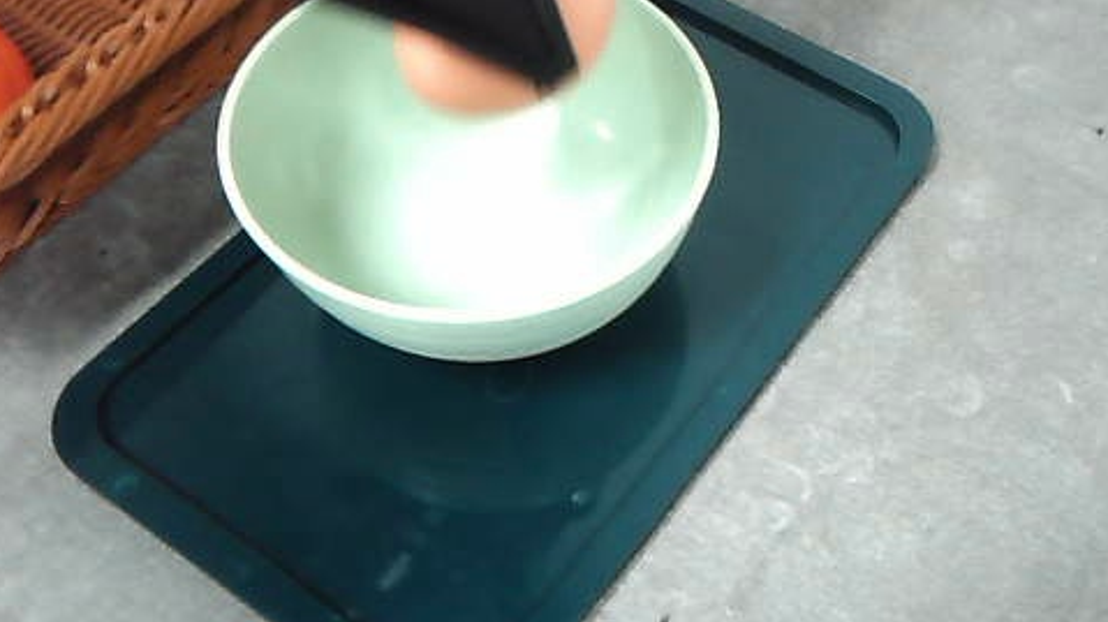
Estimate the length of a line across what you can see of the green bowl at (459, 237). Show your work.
True size ≈ 12.5 cm
Edges: (224, 188), (714, 166)
Size in the image = sqrt((714 - 224)^2 + (188 - 166)^2) = 490 px
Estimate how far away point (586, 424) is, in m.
0.309
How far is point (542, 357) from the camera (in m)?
0.319
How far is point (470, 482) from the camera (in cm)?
29.9
